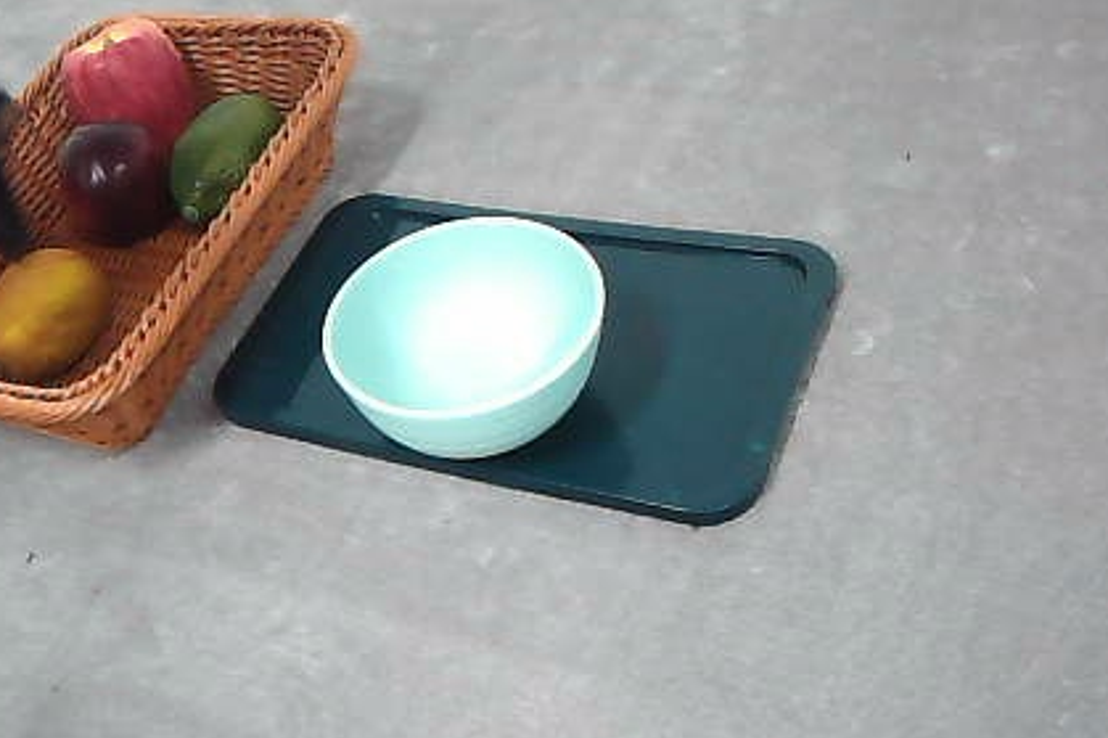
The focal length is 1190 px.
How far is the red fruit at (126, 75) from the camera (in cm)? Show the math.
Real size: about 7.3 cm
Endpoints: (67, 54), (194, 100)
Size in pixels = sqrt((194 - 67)^2 + (100 - 54)^2) = 135 px
Depth = focal length * real size / size in pixels = 1190 * 7.3 / 135 = 64.3 cm
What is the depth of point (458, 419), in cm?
48.3
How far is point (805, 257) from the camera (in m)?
0.55
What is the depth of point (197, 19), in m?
0.69
